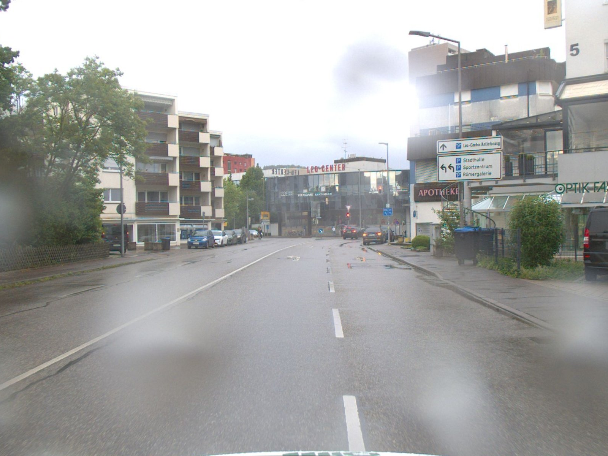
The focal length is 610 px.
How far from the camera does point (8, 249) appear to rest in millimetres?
23427

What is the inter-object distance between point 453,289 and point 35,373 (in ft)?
36.2

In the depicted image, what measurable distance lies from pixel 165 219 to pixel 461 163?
1635 inches

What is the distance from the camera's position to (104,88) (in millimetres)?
27578

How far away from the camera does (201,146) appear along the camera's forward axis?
74.3 m

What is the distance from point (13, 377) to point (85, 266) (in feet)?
72.7

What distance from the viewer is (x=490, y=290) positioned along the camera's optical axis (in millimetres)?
14498

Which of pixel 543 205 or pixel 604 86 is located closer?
pixel 543 205

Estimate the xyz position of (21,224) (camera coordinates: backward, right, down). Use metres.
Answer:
(-25.70, -11.90, -0.15)

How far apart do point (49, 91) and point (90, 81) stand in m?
1.79

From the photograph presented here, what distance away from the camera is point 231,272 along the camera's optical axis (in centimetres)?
2088

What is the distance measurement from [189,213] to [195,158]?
623 centimetres

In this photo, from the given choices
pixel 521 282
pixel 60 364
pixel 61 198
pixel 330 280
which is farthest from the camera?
pixel 61 198

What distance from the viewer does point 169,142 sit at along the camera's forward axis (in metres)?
62.3

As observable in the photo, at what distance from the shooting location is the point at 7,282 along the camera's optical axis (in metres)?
18.5

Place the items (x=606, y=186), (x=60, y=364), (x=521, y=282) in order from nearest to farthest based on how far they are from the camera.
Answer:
(x=60, y=364) → (x=521, y=282) → (x=606, y=186)

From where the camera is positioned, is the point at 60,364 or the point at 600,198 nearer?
the point at 60,364

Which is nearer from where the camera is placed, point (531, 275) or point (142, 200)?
point (531, 275)

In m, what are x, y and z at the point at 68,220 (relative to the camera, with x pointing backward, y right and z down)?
(-27.70, -10.68, -0.34)

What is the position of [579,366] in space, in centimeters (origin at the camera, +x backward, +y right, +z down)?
(-690, 308, 148)

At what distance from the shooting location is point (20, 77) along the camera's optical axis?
26643 mm

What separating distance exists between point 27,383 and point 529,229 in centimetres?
1572

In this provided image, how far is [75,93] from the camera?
27593 millimetres
